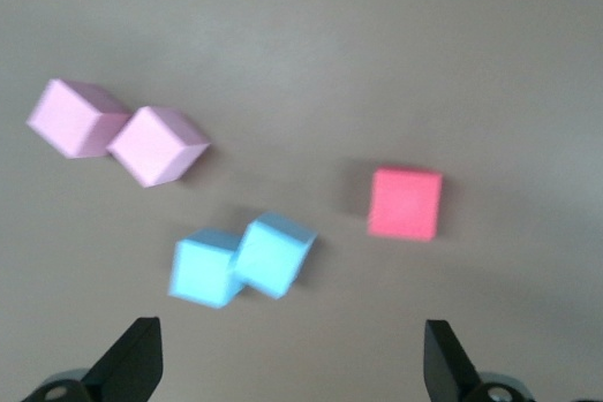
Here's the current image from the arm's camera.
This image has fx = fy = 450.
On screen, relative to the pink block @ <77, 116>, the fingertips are lower.
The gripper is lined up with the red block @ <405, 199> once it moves 90 millimeters right and 18 millimeters up.
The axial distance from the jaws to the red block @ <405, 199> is 261 millimeters.
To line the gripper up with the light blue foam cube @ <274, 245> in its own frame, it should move 36 millimeters left and 33 millimeters down.
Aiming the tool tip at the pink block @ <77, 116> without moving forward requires 246 millimeters left and 98 millimeters up.
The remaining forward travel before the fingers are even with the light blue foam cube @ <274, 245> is 285 millimeters.
